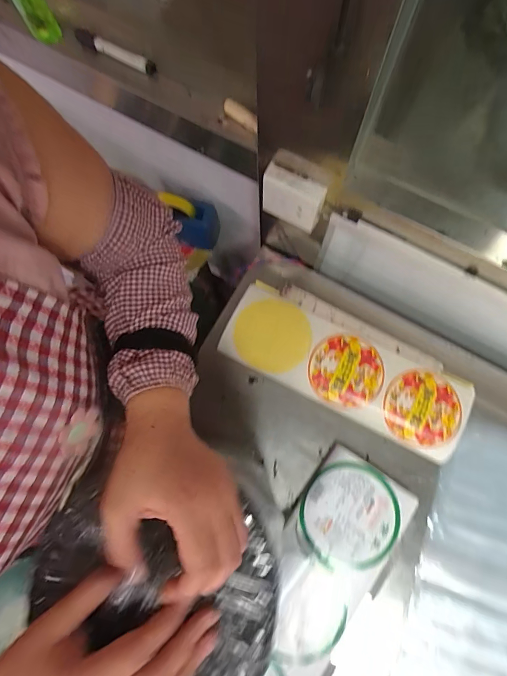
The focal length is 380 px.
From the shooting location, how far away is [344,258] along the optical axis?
740 mm

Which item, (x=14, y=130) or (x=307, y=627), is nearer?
(x=14, y=130)

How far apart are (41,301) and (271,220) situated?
1.708 feet

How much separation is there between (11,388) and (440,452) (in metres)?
0.671

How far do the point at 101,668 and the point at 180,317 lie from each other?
10.43 inches

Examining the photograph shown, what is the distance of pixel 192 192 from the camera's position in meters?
0.869

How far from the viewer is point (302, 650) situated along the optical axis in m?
0.605

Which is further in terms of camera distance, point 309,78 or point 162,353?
point 309,78

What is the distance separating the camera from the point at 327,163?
0.526 m

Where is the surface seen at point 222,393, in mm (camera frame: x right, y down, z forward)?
(-60, 107, 718)

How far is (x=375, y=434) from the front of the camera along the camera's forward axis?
0.678 meters

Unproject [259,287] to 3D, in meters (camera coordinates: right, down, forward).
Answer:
(0.012, -0.099, 0.745)

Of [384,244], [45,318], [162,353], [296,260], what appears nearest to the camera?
[45,318]

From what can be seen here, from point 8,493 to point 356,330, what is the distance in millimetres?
586

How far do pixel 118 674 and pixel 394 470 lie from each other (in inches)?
21.33

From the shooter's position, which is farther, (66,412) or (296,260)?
(296,260)

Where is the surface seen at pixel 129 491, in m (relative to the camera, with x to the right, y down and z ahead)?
(-0.090, 0.112, 0.274)

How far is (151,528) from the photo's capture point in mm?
317

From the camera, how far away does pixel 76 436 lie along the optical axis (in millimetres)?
286

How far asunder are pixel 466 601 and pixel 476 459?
0.762 ft

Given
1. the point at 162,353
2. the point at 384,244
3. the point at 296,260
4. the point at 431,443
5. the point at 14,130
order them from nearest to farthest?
1. the point at 14,130
2. the point at 162,353
3. the point at 384,244
4. the point at 431,443
5. the point at 296,260

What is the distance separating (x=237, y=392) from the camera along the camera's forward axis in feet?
2.355

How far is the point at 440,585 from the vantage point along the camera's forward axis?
63.1 cm
